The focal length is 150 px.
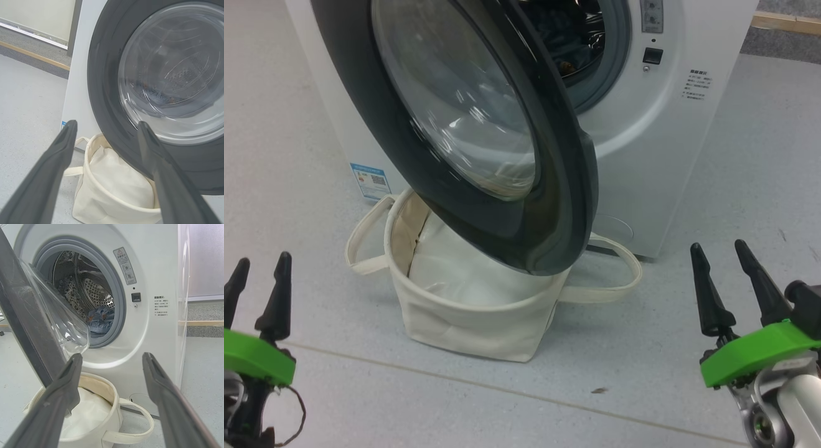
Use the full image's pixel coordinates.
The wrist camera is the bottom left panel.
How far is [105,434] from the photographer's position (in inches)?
14.73

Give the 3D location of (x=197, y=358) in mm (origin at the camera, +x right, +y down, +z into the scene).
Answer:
(415, 108, 740)

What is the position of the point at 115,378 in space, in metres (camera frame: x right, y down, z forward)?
(0.011, 0.140, 0.506)

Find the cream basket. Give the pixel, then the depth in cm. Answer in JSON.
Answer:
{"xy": [103, 422], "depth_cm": 37.0}

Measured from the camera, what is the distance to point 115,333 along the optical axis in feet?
1.405

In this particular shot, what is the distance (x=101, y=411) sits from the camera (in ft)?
1.627

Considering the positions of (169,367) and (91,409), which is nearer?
(169,367)

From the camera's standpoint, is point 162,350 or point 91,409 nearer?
point 162,350

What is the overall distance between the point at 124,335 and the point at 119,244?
0.218 meters

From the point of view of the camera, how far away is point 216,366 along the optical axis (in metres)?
0.680

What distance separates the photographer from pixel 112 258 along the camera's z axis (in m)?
0.328

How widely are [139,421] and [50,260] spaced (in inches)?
23.39

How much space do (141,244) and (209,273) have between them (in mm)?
897

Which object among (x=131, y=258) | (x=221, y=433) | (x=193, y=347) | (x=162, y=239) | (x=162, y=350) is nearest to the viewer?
(x=162, y=239)

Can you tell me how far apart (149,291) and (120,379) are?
0.298m

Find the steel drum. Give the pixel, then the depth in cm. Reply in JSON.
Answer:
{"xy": [87, 292], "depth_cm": 74.3}

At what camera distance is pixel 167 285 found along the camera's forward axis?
0.976ft

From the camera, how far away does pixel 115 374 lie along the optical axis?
1.629 ft

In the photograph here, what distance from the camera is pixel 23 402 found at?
748 mm
